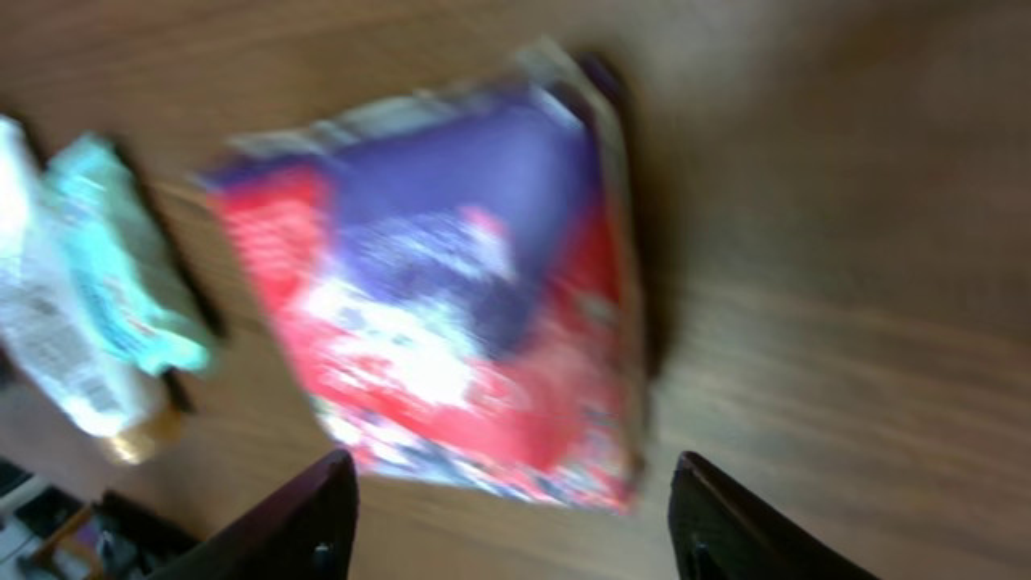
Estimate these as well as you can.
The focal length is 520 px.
The longest side of the pale green packet @ (149, 327) is approximately 13.5cm.
